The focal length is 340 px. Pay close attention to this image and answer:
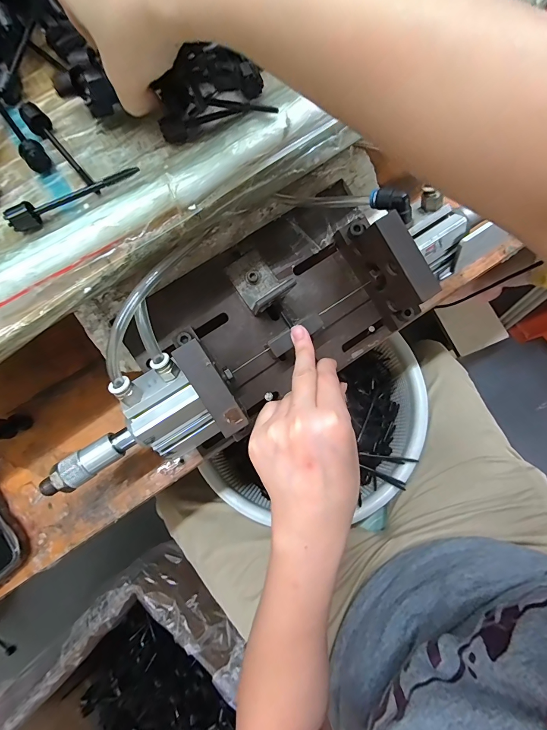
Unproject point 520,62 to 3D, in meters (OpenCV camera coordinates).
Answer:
(0.083, -0.101, 0.113)

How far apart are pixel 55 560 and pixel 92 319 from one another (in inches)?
8.49

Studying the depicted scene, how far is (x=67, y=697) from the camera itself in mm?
606

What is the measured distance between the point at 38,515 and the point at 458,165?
1.331 ft

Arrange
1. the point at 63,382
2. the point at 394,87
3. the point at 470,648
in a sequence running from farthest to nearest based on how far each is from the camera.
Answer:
1. the point at 63,382
2. the point at 470,648
3. the point at 394,87

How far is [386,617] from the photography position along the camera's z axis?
1.074 ft

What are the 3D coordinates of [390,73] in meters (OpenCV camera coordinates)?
(0.045, -0.112, 0.130)

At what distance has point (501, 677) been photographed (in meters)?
0.20

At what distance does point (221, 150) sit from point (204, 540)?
1.467ft

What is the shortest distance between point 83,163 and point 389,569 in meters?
0.47

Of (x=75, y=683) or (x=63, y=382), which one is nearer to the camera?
(x=63, y=382)

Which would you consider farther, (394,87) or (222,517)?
(222,517)

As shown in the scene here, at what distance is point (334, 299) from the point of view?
0.32 m

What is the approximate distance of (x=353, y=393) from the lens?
0.47m

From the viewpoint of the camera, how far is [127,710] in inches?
23.77

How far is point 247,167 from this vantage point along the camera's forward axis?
22.1 cm

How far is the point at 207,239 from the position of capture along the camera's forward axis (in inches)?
12.29

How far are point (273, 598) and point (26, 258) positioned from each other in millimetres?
272

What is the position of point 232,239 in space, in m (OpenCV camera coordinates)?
(-0.038, -0.118, 0.318)

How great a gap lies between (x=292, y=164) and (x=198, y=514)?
0.44 metres

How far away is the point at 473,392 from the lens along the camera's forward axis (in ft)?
1.69

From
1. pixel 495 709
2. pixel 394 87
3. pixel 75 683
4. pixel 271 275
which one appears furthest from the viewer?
pixel 75 683
